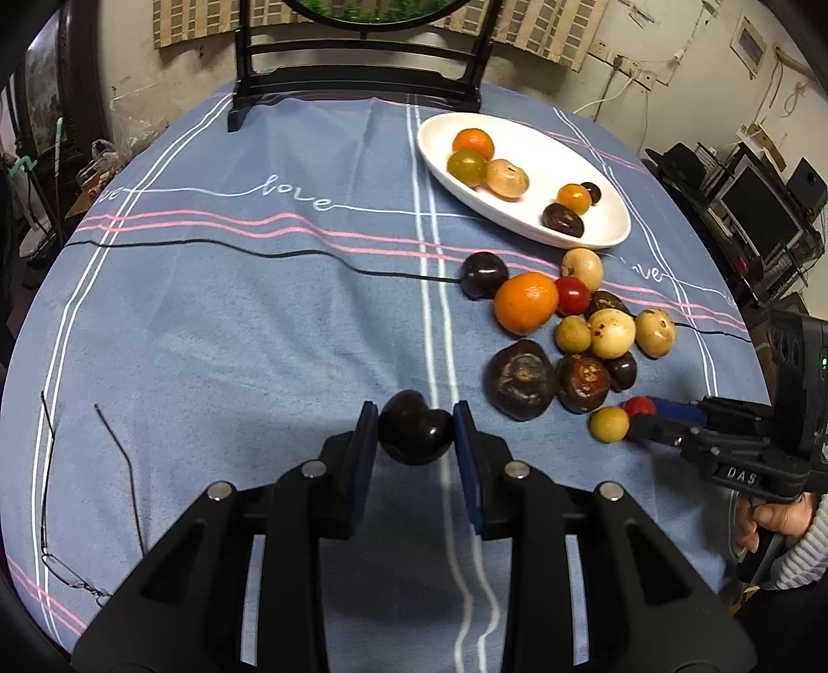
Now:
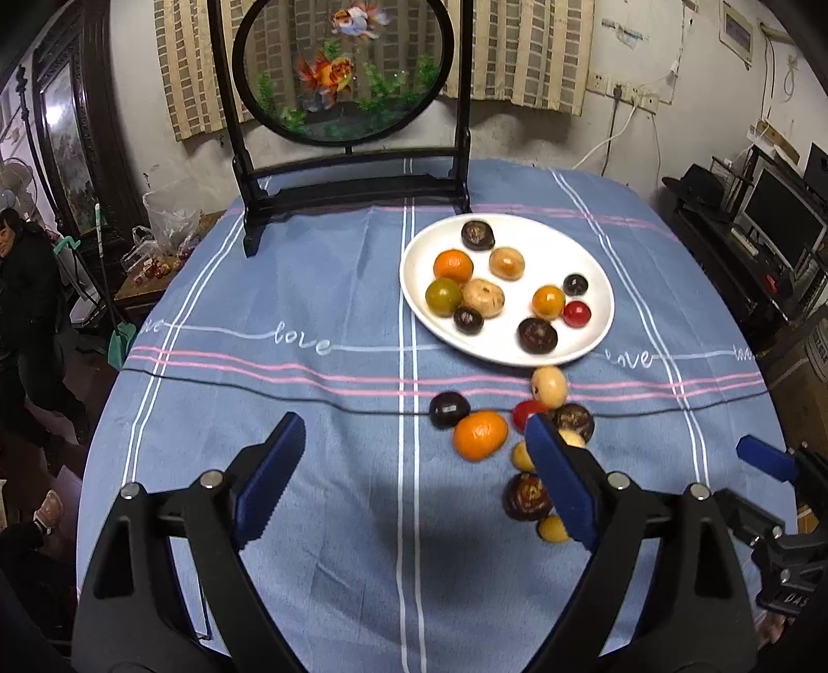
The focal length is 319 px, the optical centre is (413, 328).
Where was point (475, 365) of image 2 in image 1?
[502, 239]
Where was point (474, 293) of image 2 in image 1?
[499, 168]
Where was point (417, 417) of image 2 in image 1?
[443, 283]
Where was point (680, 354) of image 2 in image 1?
[683, 280]
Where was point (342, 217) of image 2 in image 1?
[341, 102]
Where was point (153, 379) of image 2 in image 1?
[99, 250]
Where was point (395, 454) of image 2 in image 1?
[419, 323]
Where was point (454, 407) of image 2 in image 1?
[493, 268]
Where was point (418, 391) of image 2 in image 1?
[443, 255]
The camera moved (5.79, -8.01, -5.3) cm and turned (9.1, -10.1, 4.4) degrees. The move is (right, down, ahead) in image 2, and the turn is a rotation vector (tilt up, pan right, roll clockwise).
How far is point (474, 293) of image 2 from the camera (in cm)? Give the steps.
Same point in image 1: (499, 168)
Lens distortion: too large to triangulate
Depth: about 32.5 cm
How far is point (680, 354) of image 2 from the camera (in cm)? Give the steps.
Same point in image 1: (683, 280)
Lens distortion: too large to triangulate
Depth: about 29.3 cm
